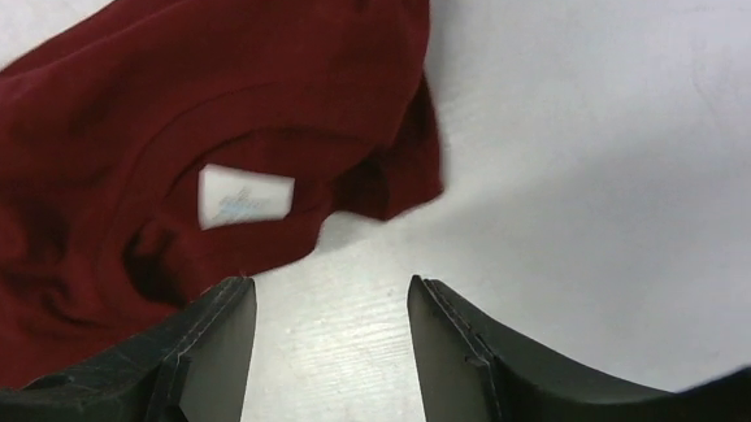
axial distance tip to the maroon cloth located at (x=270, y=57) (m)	0.096
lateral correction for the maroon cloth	left
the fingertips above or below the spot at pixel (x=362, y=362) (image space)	above
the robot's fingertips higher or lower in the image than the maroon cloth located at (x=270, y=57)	lower
